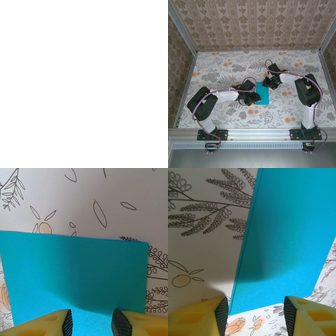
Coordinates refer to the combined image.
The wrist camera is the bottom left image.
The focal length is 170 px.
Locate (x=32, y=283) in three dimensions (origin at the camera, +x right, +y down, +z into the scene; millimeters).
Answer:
(-33, 21, 115)

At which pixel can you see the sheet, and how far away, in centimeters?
(71, 268), 9.6 centimeters

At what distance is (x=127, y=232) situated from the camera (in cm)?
7.5

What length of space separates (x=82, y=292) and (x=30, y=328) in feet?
0.110

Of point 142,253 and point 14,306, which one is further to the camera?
point 14,306

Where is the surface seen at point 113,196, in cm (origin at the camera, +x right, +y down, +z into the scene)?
(1.3, -2.4, 7.4)

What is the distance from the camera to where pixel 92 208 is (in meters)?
0.080

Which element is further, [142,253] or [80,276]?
[80,276]

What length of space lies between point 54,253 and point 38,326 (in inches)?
1.59

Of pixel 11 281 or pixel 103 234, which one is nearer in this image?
pixel 103 234

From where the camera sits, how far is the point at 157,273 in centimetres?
7.3

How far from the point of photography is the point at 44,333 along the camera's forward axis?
70mm

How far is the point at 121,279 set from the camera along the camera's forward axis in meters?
0.082

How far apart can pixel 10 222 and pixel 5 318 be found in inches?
3.24

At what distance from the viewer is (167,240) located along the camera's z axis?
0.222 feet

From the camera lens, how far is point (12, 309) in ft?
0.446

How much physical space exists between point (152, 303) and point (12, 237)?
9.1 centimetres

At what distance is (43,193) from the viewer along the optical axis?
0.300 feet
